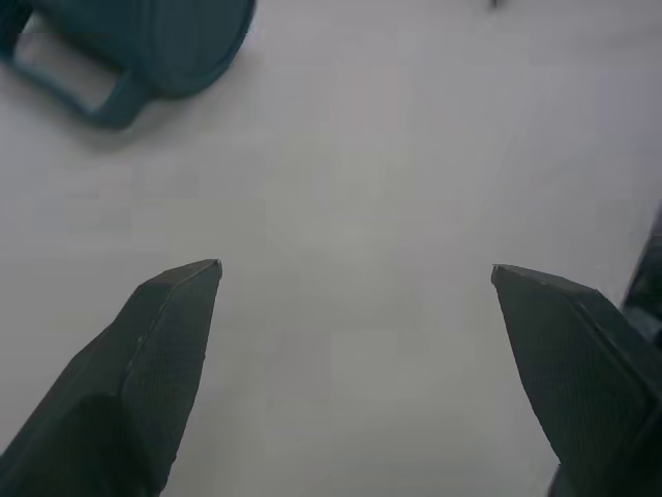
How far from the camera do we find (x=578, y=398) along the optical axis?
6.6cm

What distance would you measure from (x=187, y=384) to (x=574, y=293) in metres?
0.073

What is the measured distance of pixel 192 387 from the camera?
0.262 ft

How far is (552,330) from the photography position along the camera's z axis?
74 mm

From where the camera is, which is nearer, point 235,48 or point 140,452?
point 140,452

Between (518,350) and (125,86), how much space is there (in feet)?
0.620

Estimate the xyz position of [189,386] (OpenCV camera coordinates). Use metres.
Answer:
(-0.027, 0.026, 0.078)

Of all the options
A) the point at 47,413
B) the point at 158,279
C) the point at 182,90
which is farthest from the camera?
the point at 182,90

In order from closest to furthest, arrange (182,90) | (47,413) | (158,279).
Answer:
(47,413) → (158,279) → (182,90)

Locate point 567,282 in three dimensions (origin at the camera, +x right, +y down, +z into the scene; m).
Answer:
(0.046, 0.006, 0.078)

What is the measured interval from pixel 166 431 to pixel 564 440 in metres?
0.068

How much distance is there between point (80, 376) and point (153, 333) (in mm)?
11

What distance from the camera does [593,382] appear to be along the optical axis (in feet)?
0.209

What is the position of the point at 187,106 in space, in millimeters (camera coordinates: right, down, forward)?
(-69, -70, 197)

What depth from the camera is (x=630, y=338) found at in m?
0.062

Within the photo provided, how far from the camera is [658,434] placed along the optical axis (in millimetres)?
54

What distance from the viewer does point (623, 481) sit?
0.193 ft

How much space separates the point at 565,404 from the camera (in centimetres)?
7.0

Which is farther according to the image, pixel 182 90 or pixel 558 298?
pixel 182 90

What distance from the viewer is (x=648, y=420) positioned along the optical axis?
55 mm

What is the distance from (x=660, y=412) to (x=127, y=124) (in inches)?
8.36

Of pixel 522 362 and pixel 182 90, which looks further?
pixel 182 90
